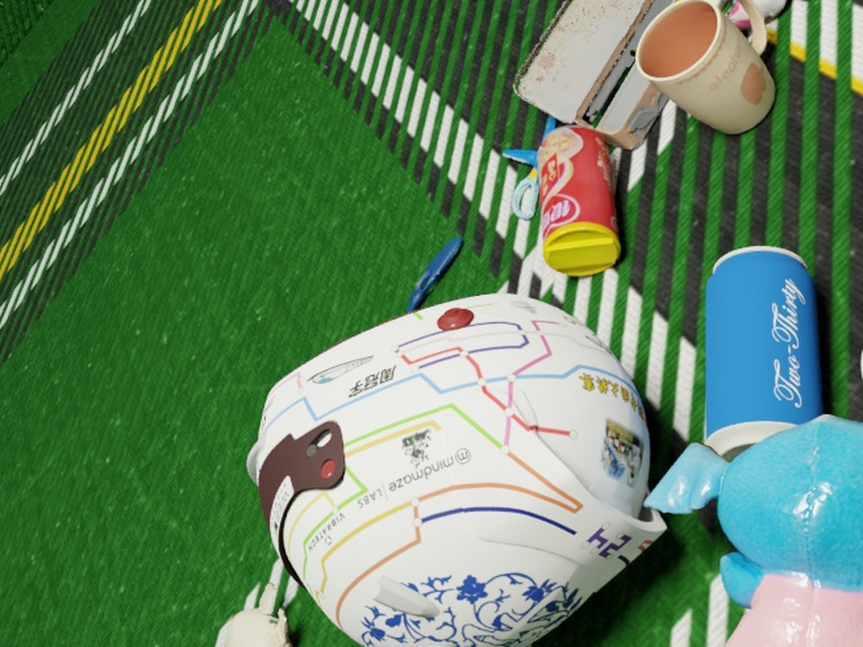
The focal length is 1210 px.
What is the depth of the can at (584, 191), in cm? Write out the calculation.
Opposite edges: (568, 125), (584, 276)
Physical size ≈ 13.4 cm
Apparent size = sqrt((584 - 568)^2 + (276 - 125)^2) = 152 px
Depth = focal length * physical size / apparent size = 1210 * 13.4 / 152 = 106.7 cm
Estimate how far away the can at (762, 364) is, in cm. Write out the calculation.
Opposite edges: (735, 249), (732, 458)
Physical size ≈ 14.5 cm
Apparent size = sqrt((735 - 732)^2 + (458 - 249)^2) = 209 px
Depth = focal length * physical size / apparent size = 1210 * 14.5 / 209 = 83.9 cm
